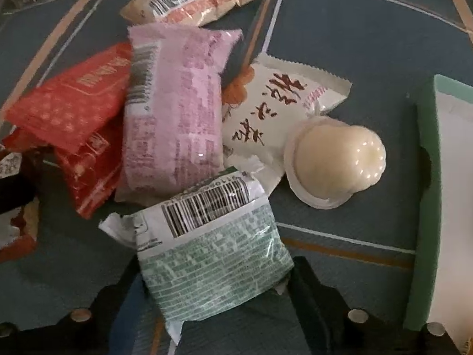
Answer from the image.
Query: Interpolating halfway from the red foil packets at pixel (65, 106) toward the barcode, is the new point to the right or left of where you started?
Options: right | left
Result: right
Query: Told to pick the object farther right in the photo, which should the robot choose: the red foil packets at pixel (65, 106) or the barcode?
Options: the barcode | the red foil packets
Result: the barcode
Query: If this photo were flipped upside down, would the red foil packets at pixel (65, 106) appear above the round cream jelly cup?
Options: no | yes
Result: no
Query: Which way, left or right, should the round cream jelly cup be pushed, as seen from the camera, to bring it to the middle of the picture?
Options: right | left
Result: left
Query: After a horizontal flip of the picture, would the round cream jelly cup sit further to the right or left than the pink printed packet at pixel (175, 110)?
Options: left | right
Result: left
